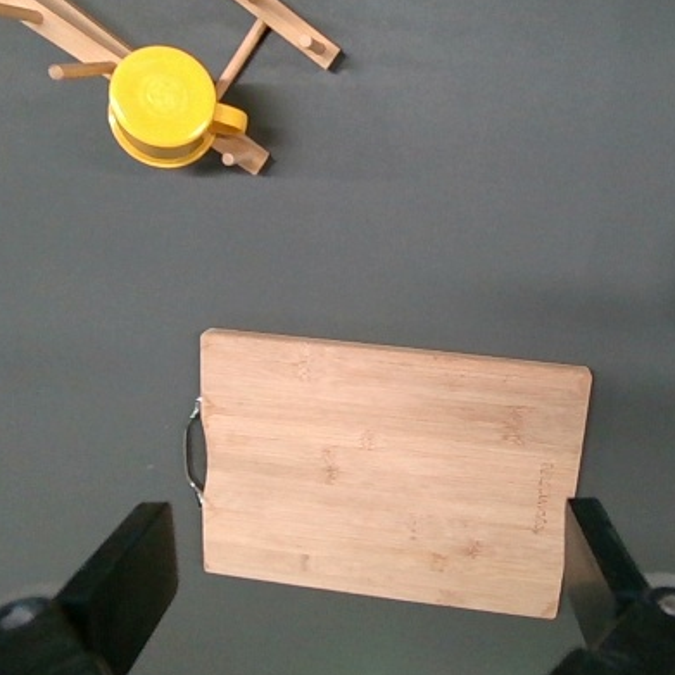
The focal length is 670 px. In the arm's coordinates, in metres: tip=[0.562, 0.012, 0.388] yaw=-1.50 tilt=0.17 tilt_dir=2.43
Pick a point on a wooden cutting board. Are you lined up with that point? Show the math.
Wooden cutting board: at (380, 472)
Where the gripper would land: (458, 268)
Error right in the picture ≈ -0.068 m
Error up in the picture ≈ -0.178 m
Picture right, in the arm's axes = (cos(yaw), sin(yaw)) = (cos(-1.50), sin(-1.50)) = (0.071, -0.997)
Picture up, in the arm's axes = (-sin(yaw), cos(yaw)) = (0.997, 0.071)
Move = error right · picture right + error up · picture up = -0.068 · (0.071, -0.997) + (-0.178) · (0.997, 0.071) = (-0.182, 0.055) m
Target = tip + move = (0.562, 0.012) + (-0.182, 0.055) = (0.380, 0.067) m
Length of the move = √((-0.182)² + 0.055²) = 0.190 m
Lined up (within 0.02 m)? 0.190 ≥ 0.02, so no
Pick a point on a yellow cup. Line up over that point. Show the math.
Yellow cup: at (164, 111)
Where the gripper would land: (458, 268)
Error right in the picture ≈ -0.186 m
Error up in the picture ≈ 0.122 m
Picture right, in the arm's axes = (cos(yaw), sin(yaw)) = (cos(-1.50), sin(-1.50)) = (0.071, -0.997)
Picture up, in the arm's axes = (-sin(yaw), cos(yaw)) = (0.997, 0.071)
Move = error right · picture right + error up · picture up = -0.186 · (0.071, -0.997) + 0.122 · (0.997, 0.071) = (0.108, 0.194) m
Target = tip + move = (0.562, 0.012) + (0.108, 0.194) = (0.670, 0.206) m
Length of the move = √(0.108² + 0.194²) = 0.222 m
Lined up to begin with (within 0.02 m)? 0.222 ≥ 0.02, so no
